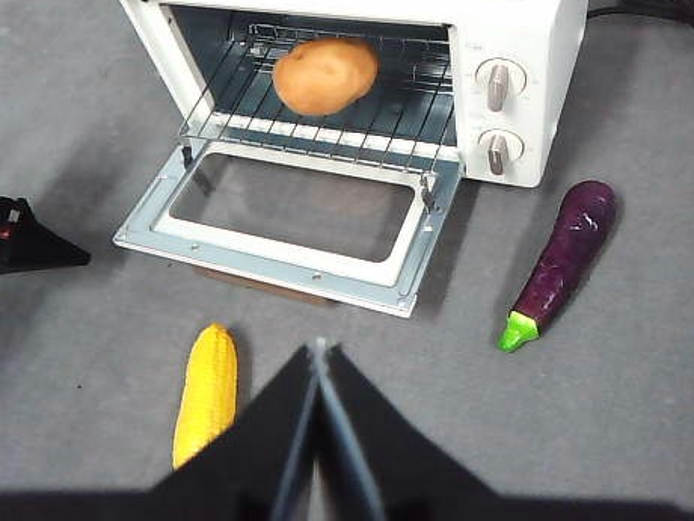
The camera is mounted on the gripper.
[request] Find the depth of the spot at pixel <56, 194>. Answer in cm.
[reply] About 73.7 cm
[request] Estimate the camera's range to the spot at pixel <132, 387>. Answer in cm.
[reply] About 59.4 cm
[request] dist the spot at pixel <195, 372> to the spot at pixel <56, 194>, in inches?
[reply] About 12.4 in
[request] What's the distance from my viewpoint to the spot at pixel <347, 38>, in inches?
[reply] About 23.1 in
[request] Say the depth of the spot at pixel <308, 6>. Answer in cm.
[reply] About 50.6 cm
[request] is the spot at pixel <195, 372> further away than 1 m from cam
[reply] Nope
